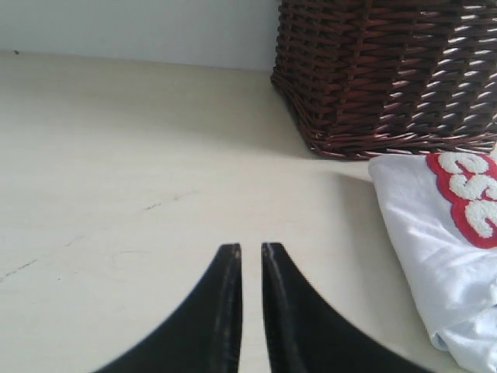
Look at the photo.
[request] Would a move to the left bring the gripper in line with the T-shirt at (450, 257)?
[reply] Nope.
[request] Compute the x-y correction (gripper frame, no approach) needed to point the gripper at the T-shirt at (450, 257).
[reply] Right: 16.7 cm, down: 10.9 cm.
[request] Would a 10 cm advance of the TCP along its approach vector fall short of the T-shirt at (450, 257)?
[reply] Yep.
